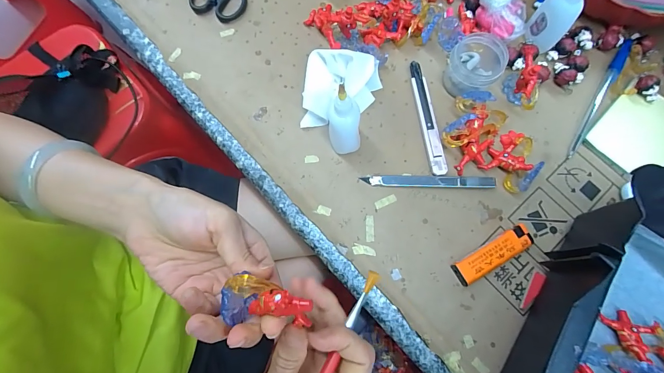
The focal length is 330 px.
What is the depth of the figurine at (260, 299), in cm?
19.6
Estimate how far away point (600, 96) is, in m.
0.352
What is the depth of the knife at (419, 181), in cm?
33.6
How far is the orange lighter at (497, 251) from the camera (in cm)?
31.8
